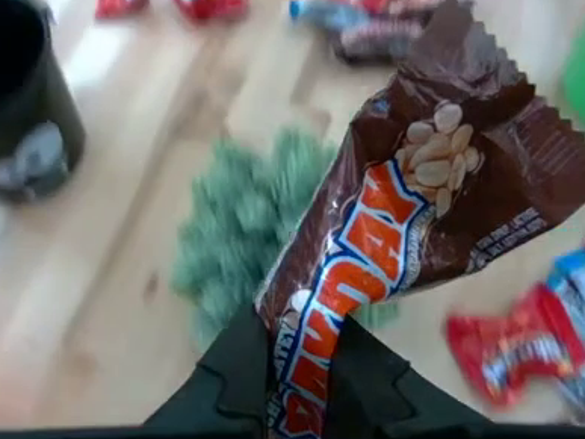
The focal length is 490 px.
Need depth of the spot at (268, 300) from the camera. I need it in cm. No need to be exact. Number only.

9

Need depth of the spot at (41, 252) from the camera. I need it in cm. No need to be exact. Number only.

39

Need depth of the spot at (179, 103) from the camera. I need it in cm. No need to be exact. Number only.

45

Need depth of the spot at (337, 62) from the camera. I need it in cm. No need to be exact. Number only.

47

Need depth of the spot at (27, 179) from the camera. I need it in cm. No need to be exact. Number only.

37

Need depth of the spot at (238, 0) from the camera. I need it in cm. No need to be exact. Number only.

49

what is distance of the spot at (65, 292) to the camera
I need it in cm. No need to be exact. Number only.

37

